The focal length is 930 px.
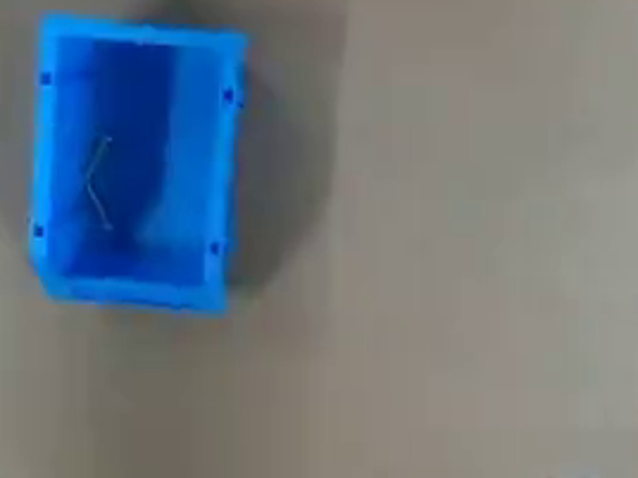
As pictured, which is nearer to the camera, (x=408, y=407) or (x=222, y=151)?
(x=222, y=151)

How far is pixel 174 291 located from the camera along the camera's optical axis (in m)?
0.577

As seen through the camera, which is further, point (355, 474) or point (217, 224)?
point (355, 474)

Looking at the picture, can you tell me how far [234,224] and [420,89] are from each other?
0.150 metres

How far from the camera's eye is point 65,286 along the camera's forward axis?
0.576 meters

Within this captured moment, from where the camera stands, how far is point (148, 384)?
2.091ft

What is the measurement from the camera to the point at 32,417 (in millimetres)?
645

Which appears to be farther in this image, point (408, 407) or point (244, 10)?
point (408, 407)

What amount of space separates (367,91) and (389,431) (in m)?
0.233

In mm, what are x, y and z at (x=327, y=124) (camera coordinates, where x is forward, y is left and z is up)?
(593, -5, 75)

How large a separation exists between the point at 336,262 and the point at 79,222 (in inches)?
6.62

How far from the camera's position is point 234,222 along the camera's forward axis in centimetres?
60.9

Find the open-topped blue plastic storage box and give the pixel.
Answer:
(136, 165)

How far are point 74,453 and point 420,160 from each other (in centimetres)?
31.1

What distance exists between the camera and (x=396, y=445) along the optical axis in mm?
644

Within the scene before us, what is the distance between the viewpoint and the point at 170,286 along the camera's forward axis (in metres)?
0.578

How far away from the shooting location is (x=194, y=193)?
60.6 cm

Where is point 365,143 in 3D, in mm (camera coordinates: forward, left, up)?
(595, -30, 62)
